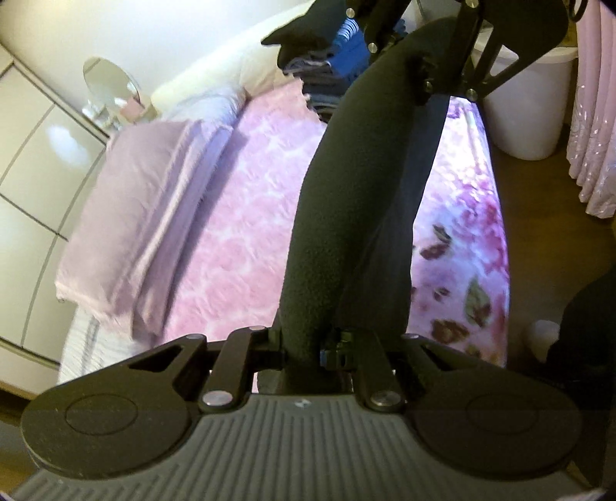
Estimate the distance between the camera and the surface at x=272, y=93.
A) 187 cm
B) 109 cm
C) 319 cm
B
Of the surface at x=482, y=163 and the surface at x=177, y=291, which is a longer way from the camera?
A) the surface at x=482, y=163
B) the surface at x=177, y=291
B
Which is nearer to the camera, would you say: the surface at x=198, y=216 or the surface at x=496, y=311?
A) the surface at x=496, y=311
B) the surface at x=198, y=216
A
